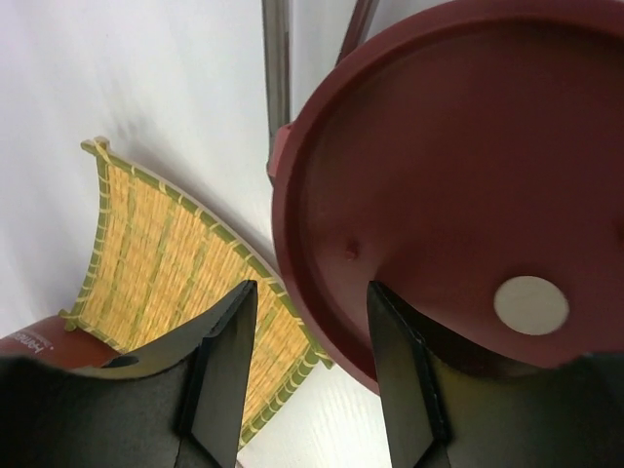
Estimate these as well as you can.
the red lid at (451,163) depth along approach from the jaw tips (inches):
0.6
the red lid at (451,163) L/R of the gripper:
right
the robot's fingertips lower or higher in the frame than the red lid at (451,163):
lower
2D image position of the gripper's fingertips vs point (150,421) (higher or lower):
higher
